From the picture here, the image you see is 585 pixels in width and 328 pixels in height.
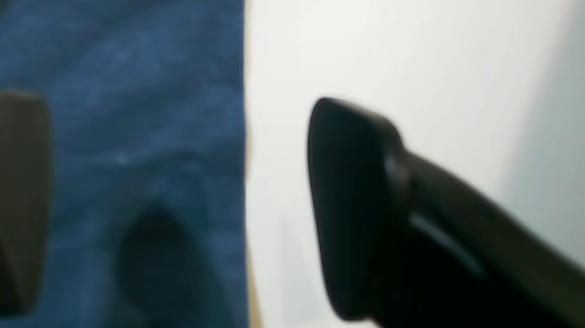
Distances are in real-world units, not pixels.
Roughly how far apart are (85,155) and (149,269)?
0.123ft

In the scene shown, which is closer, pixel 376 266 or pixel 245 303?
pixel 376 266

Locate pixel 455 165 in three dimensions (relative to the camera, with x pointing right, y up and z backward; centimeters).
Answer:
(4.9, -0.1, -17.9)

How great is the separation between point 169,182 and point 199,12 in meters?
0.050

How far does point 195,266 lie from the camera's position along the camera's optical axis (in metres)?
0.151

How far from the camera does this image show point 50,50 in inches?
5.46

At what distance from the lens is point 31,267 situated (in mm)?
82

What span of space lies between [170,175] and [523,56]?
118mm

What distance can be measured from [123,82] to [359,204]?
0.086 m

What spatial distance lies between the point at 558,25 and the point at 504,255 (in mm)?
144

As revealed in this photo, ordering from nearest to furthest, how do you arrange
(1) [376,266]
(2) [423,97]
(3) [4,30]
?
1. (1) [376,266]
2. (3) [4,30]
3. (2) [423,97]

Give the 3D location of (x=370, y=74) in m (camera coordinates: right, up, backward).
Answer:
(0.022, 0.027, -0.170)

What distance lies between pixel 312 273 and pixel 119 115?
75 millimetres

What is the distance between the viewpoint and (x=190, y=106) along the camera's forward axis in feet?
0.498

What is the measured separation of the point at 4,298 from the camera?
0.248 feet

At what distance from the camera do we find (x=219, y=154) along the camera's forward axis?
0.154 meters

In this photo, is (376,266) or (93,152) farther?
(93,152)

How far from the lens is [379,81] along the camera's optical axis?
17.1 cm

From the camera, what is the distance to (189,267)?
0.493ft

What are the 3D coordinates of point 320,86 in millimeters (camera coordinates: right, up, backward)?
(7, 23, -165)

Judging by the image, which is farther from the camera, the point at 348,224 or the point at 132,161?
the point at 132,161

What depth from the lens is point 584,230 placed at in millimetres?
194

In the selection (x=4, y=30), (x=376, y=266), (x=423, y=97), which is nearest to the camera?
(x=376, y=266)
